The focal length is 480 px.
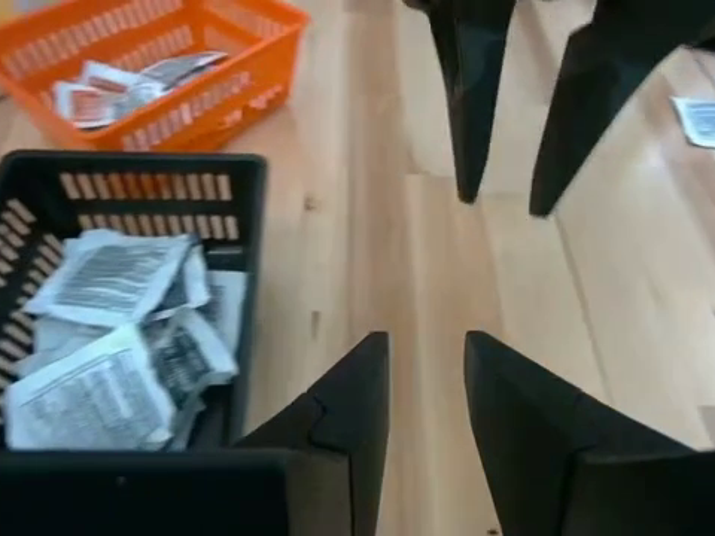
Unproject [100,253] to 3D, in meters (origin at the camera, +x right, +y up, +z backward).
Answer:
(-0.124, 0.007, -0.239)

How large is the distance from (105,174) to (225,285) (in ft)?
0.243

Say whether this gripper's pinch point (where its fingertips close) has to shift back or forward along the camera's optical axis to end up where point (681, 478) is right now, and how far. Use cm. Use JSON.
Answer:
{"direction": "back", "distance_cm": 7.0}

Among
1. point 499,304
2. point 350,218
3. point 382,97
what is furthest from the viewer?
point 382,97

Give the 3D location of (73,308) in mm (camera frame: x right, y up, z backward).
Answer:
(-123, -18, -215)

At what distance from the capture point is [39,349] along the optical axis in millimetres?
210

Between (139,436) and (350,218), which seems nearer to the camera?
(139,436)

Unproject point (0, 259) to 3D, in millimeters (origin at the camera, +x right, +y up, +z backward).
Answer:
(-148, 3, -208)

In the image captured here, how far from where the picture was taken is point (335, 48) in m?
0.384

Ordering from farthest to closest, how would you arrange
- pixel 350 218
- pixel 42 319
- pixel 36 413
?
pixel 350 218 → pixel 42 319 → pixel 36 413

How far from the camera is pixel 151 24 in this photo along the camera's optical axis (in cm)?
33.3

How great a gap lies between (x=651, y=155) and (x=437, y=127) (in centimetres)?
15.4

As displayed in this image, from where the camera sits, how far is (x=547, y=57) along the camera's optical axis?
1.296ft

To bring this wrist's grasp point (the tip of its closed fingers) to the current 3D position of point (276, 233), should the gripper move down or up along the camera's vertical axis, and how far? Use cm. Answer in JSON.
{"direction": "up", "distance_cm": 4.0}

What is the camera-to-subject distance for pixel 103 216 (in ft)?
0.803

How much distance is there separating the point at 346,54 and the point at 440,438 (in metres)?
0.300

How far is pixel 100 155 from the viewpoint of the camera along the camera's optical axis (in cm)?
22.3

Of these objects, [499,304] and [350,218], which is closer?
[499,304]

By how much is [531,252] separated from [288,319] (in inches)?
5.57

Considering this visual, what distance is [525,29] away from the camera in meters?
0.419

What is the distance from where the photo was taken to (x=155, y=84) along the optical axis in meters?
0.317

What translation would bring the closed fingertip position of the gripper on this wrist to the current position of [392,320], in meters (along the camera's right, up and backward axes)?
(0.001, -0.007, -0.135)

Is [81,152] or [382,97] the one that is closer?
[81,152]

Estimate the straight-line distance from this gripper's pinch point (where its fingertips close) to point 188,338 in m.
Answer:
0.138

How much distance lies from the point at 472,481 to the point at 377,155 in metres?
0.202

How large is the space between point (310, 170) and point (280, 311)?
0.333ft

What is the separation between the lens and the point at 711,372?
0.761 feet
